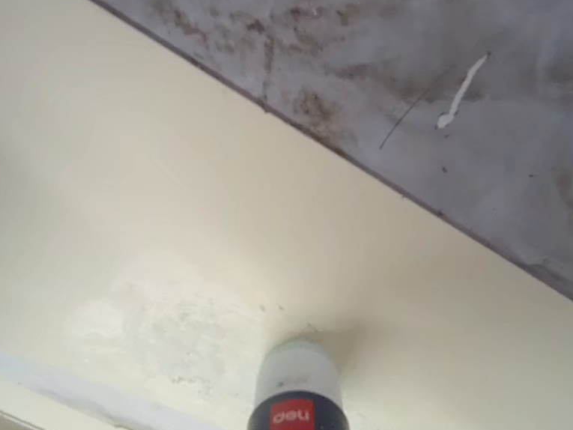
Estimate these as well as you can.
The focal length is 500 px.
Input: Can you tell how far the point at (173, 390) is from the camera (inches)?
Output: 5.7
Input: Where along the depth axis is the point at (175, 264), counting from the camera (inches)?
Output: 5.3
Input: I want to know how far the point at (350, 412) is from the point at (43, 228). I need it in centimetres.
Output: 9.8
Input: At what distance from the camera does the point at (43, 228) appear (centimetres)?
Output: 13.4
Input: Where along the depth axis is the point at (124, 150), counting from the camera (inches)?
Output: 5.1
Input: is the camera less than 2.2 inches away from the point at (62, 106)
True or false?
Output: False
